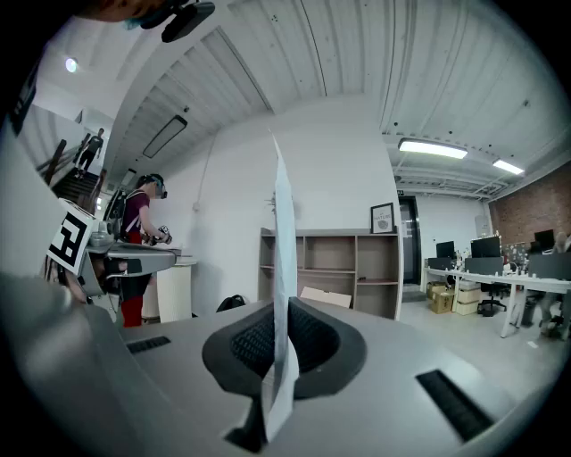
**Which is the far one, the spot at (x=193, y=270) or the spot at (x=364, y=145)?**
The spot at (x=193, y=270)

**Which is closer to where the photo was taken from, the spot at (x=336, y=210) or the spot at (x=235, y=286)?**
The spot at (x=336, y=210)

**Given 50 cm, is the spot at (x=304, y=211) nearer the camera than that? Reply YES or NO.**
NO

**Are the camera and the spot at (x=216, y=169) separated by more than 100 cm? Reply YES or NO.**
YES

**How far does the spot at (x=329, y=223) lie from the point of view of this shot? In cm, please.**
About 95.3 cm

